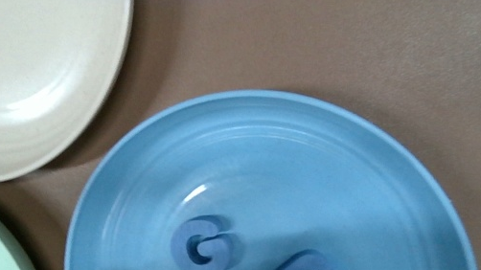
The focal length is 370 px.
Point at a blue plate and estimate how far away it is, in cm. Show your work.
Position in the image: (298, 174)
Opposite edges: (67, 243), (469, 243)
Size in the image = 469 − 67 = 402 px
Physical size ≈ 18.6 cm
Depth = focal length × physical size / size in the image = 370 × 18.6 / 402 = 17.1 cm
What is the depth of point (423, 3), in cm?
16.6
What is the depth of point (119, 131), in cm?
20.4
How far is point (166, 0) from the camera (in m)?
0.190
